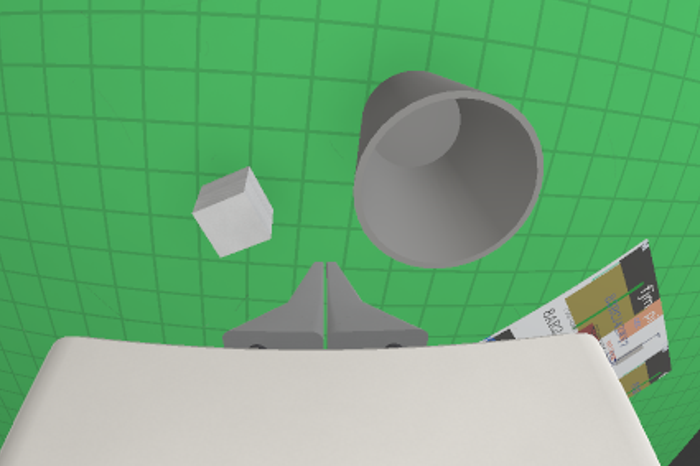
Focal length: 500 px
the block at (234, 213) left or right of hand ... left
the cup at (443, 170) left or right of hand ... right
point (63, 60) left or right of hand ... left
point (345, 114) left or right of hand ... right
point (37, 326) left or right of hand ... left
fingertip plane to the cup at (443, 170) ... 9.7 centimetres
